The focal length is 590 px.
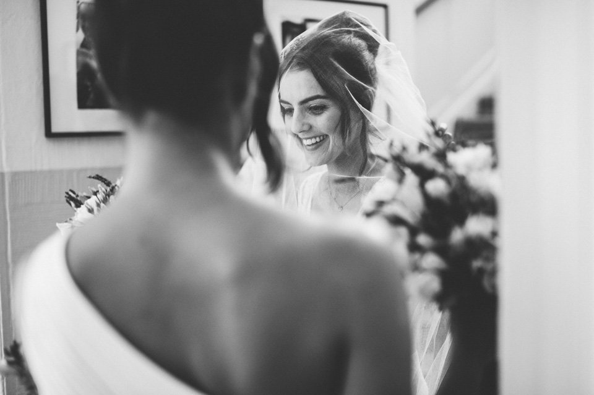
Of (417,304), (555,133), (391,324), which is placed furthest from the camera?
(417,304)

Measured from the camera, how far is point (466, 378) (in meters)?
0.64

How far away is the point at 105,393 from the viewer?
0.56 meters

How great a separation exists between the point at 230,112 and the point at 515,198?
0.51 m

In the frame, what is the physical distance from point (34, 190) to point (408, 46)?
1.58 meters

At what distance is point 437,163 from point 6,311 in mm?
1571

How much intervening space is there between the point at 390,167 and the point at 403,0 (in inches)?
72.7

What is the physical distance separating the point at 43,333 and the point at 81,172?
1476 millimetres

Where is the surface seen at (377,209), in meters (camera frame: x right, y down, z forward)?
(0.10, 0.02, 0.75)

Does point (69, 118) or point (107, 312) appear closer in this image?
point (107, 312)

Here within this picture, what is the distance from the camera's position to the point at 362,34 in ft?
5.46

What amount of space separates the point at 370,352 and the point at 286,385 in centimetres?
8

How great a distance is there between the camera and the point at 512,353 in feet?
2.89

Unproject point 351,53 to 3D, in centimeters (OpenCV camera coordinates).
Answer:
(15, -40, 165)

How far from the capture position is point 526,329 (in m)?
0.88

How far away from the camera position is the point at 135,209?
546 millimetres

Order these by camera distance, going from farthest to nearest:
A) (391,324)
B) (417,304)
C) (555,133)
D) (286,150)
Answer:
(286,150) > (417,304) > (555,133) > (391,324)

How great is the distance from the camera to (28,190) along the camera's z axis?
1.89 metres

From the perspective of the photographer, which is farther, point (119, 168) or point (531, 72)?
point (119, 168)

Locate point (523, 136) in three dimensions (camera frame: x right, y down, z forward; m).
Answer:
(0.33, -0.09, 0.87)

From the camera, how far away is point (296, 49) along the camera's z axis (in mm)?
1661

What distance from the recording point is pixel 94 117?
1981 mm
